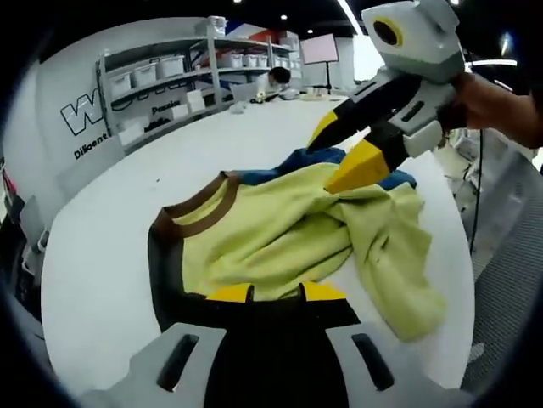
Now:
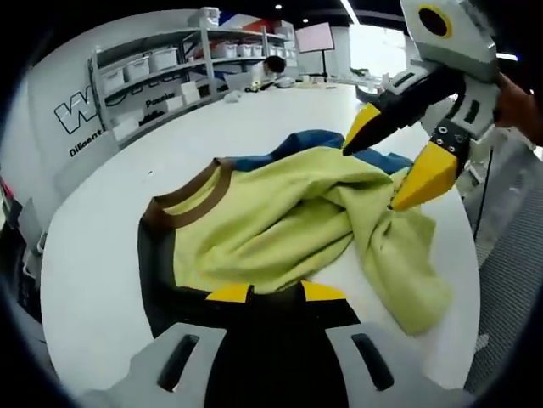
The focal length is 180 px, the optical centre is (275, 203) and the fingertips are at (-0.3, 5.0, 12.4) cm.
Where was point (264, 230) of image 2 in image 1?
[270, 242]
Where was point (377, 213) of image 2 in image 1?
[375, 228]
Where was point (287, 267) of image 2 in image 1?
[291, 276]
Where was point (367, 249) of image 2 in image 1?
[365, 262]
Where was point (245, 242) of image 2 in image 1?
[252, 253]
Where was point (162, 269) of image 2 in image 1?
[171, 276]
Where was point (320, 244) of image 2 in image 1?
[321, 256]
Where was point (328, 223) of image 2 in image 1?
[330, 236]
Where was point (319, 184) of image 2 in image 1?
[322, 200]
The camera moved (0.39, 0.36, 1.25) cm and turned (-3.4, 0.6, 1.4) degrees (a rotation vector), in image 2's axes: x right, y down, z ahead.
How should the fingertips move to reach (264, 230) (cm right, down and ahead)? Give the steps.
Same point in image 1: (270, 242)
Lens distortion: small
With the camera's turn undone = (270, 242) rotated by (3.4, -0.6, -1.4) degrees = (269, 231)
Shift in x = 269 − 264 = 5 px, too small to triangulate
Depth by eye ≈ 17.0 cm
Right of the camera = (x − centre x) × depth ÷ focal length = (264 − 275) × 17.0 ÷ 180 = -1.0 cm
Down from the camera = (y − centre y) × depth ÷ focal length = (230 − 203) × 17.0 ÷ 180 = 2.5 cm
From the fingertips = (right, down, depth) − fingertips = (-1.0, 2.5, 17.0) − (-0.3, 5.0, 12.4) = (-0.7, -2.5, 4.6) cm
Between the fingers? no
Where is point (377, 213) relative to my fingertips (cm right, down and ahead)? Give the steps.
Same point in image 1: (375, 228)
Lens distortion: too large to triangulate
Depth by eye ≈ 14.2 cm
Right of the camera ≈ 9.1 cm
Down from the camera ≈ 0.9 cm
From the fingertips = (right, down, depth) − fingertips = (9.1, 0.9, 14.2) − (-0.3, 5.0, 12.4) = (9.4, -4.1, 1.8) cm
Between the fingers? no
